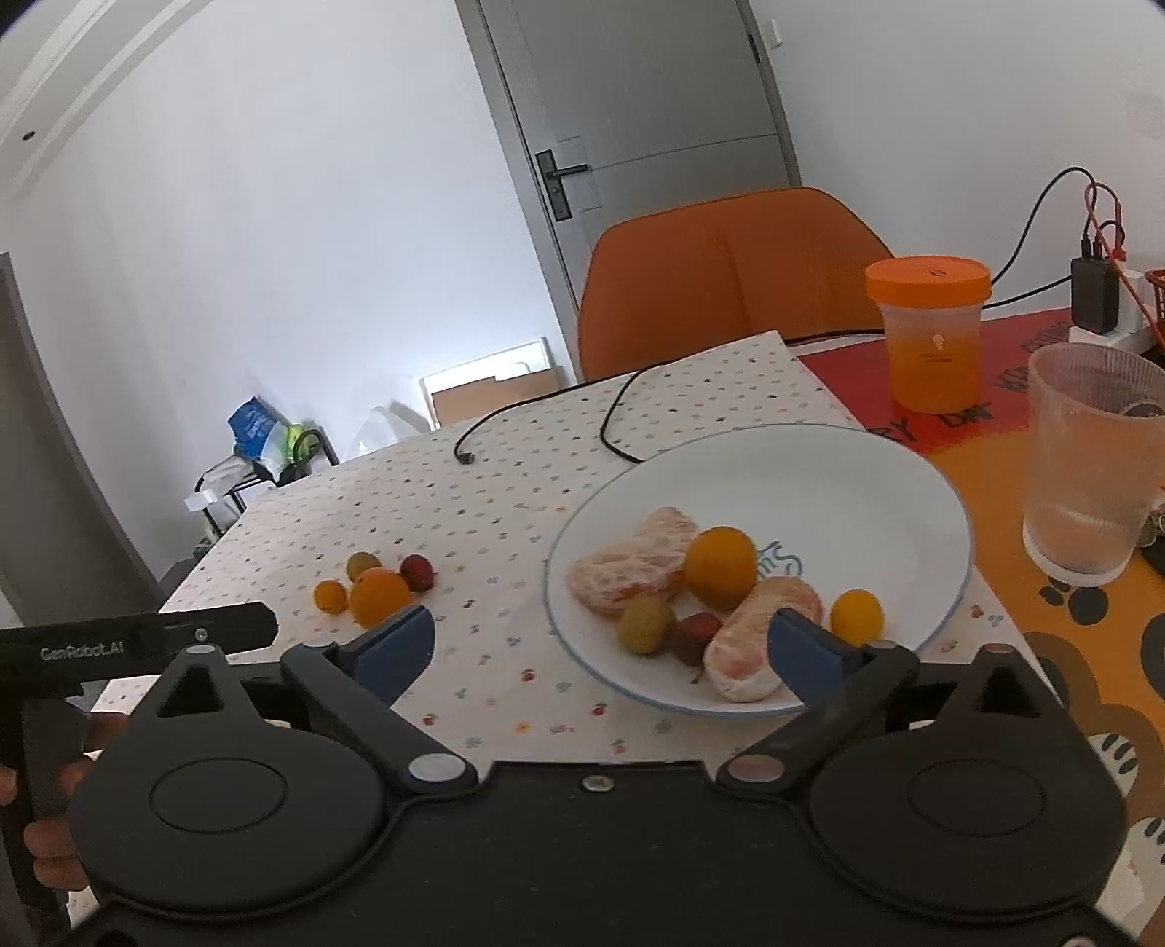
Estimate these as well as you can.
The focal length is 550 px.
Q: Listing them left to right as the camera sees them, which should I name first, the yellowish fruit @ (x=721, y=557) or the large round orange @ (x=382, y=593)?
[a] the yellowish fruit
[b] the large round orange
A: b
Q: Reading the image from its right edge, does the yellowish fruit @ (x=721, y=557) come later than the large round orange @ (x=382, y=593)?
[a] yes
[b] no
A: b
